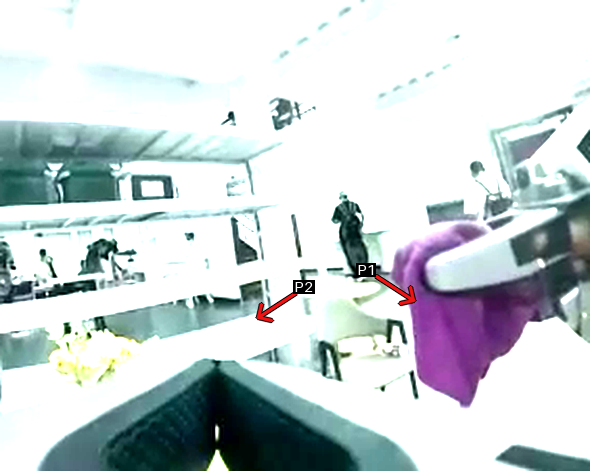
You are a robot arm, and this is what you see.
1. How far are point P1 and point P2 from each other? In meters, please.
approx. 2.35 m
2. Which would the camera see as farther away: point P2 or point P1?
point P2
